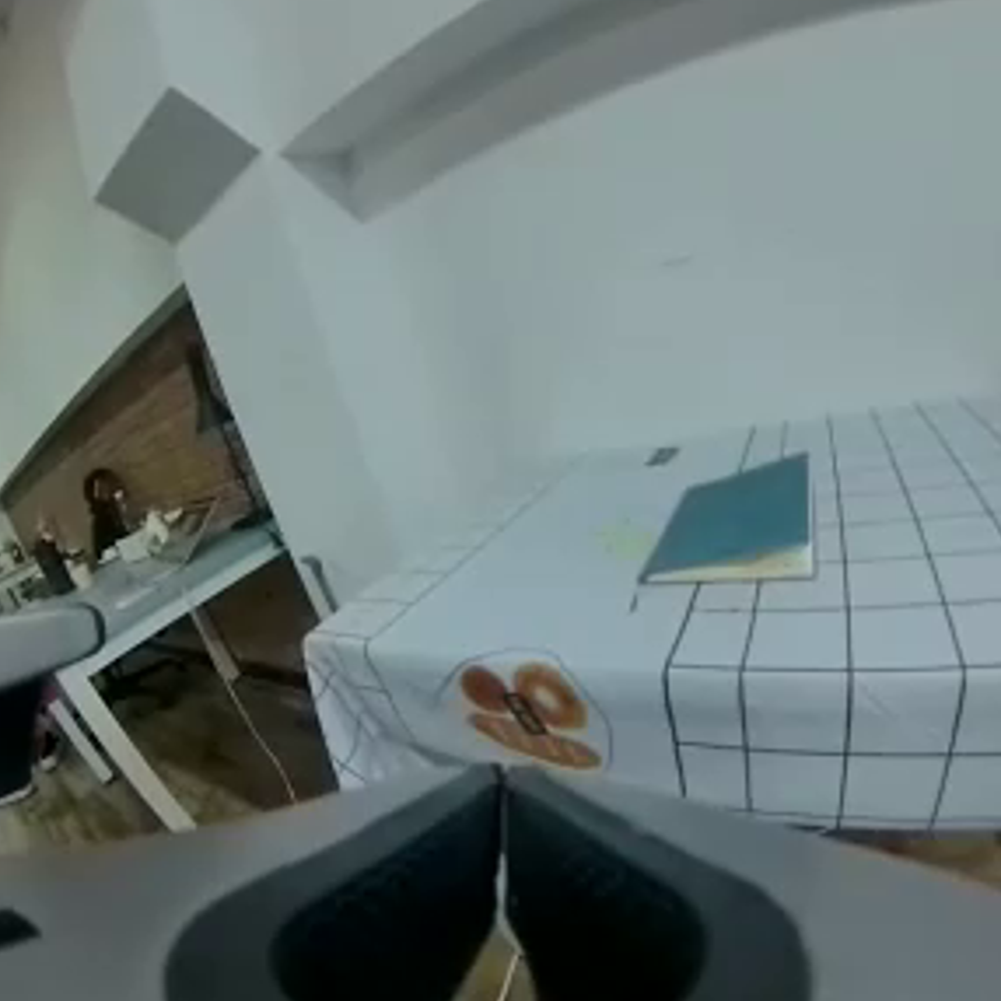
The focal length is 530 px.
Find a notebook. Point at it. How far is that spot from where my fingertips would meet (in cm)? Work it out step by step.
Where the fingertips would meet: pixel (478, 751), depth ≈ 10.7 cm
Notebook: pixel (736, 519), depth ≈ 48.9 cm
Forward = object depth - fingertip depth = 48.9 - 10.7 = 38.2 cm
Right of the fingertips ≈ 22.6 cm
Down from the fingertips ≈ -3.7 cm
Straight-line distance = √(forward² + right² + down²) = √(38.2² + 22.6² + (-3.7)²) = 44.5 cm
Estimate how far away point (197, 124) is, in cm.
72.5
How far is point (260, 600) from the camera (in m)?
1.801
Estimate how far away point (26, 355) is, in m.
1.912
